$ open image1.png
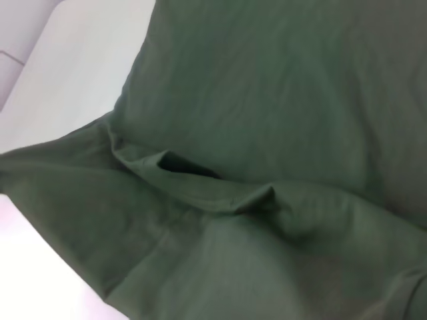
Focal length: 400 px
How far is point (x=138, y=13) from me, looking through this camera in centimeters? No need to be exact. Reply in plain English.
Relative to the camera, point (x=138, y=13) sits at a depth of 66 centimeters.
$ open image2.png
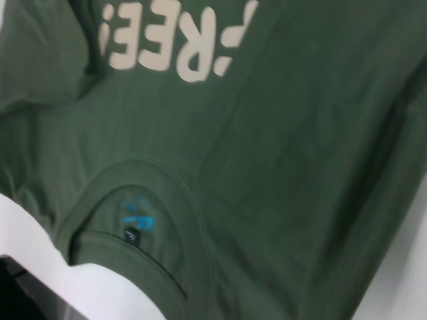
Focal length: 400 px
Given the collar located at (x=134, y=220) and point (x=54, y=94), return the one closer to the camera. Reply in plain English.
Of the collar located at (x=134, y=220) and point (x=54, y=94), nearest the camera position is the collar located at (x=134, y=220).
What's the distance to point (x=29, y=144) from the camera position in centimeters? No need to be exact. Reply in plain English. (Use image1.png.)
The range from the camera to point (x=29, y=144) is 71 centimeters.
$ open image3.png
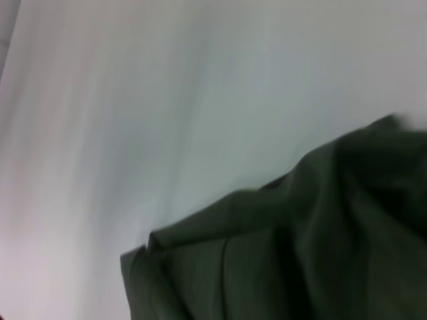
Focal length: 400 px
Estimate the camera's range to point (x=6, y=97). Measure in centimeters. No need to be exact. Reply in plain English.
Along the camera's viewing axis, point (x=6, y=97) is 73 centimeters out.
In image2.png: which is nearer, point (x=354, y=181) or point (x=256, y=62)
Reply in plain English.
Out of point (x=354, y=181) and point (x=256, y=62), closest to the camera is point (x=354, y=181).
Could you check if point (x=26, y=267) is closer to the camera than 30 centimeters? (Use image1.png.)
no
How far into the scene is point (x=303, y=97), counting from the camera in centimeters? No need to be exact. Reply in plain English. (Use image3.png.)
Point (x=303, y=97) lies at roughly 31 centimeters from the camera.
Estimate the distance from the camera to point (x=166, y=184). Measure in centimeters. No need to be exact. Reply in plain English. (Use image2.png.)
The range from the camera to point (x=166, y=184) is 31 centimeters.
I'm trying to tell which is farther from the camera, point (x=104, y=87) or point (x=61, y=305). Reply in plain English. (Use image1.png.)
Looking at point (x=104, y=87) and point (x=61, y=305), the one further back is point (x=104, y=87).
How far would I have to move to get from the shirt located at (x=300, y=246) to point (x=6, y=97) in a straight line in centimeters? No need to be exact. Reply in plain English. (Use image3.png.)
The shirt located at (x=300, y=246) and point (x=6, y=97) sit about 66 centimeters from each other.
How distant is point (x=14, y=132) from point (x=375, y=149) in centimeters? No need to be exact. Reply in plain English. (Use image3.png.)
The vector from point (x=375, y=149) to point (x=14, y=132) has a length of 62 centimeters.
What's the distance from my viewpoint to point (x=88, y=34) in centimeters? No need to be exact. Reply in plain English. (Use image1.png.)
The distance from the camera to point (x=88, y=34) comes out to 73 centimeters.
